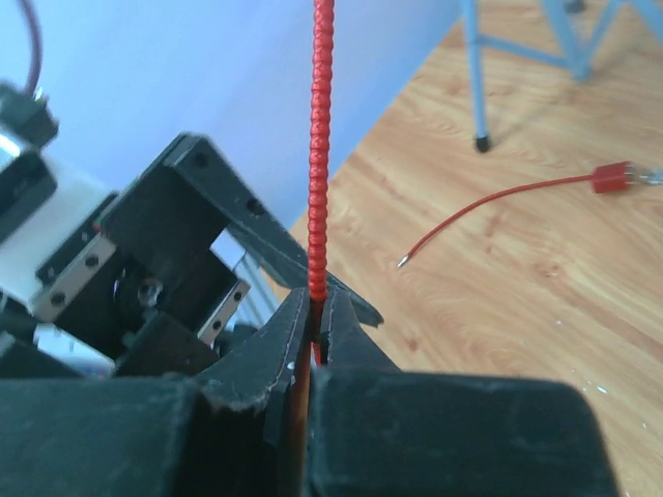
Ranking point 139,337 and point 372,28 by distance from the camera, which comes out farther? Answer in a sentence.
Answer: Point 372,28 is the more distant one.
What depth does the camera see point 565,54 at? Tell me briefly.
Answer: 19 inches, roughly.
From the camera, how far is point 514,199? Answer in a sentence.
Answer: Its depth is about 21 inches.
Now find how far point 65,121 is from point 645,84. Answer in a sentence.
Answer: It's about 28 inches.
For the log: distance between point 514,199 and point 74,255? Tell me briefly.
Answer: Around 18 inches, point to point.
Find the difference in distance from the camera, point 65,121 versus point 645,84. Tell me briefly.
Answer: 5 inches farther.
